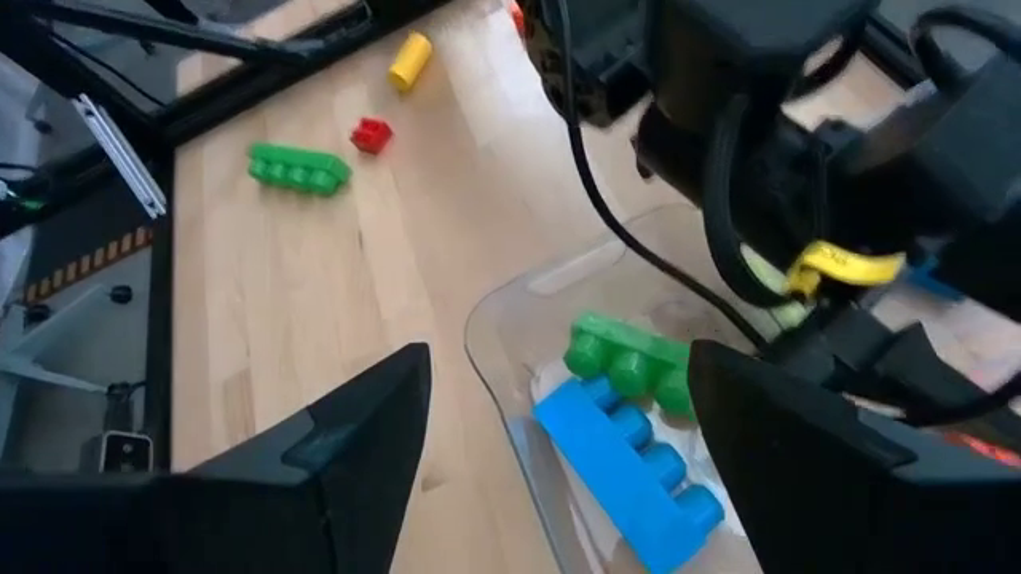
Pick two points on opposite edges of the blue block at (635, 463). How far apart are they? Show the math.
Physical size ~ 5.6 cm
Endpoints: (594, 497), (661, 443)
Apparent size = sqrt((661 - 594)**2 + (497 - 443)**2) = 86 px
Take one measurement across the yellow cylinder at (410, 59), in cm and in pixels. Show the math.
Physical size ~ 6.9 cm
Endpoints: (396, 86), (424, 37)
Apparent size = sqrt((424 - 396)**2 + (86 - 37)**2) = 56 px
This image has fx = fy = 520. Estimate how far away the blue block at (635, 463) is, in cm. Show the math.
Distance from the camera = focal length * physical size / apparent size = 520 * 5.6 / 86 = 33.9 cm
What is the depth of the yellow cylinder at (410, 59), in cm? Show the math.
Distance from the camera = focal length * physical size / apparent size = 520 * 6.9 / 56 = 64.1 cm
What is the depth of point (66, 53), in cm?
61.0
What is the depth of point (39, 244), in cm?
228.0
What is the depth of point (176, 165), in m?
0.700
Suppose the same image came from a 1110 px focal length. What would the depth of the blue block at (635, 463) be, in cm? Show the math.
Distance from the camera = focal length * physical size / apparent size = 1110 * 5.6 / 86 = 72.3 cm
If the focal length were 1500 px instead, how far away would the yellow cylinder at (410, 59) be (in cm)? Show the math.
Distance from the camera = focal length * physical size / apparent size = 1500 * 6.9 / 56 = 184.8 cm
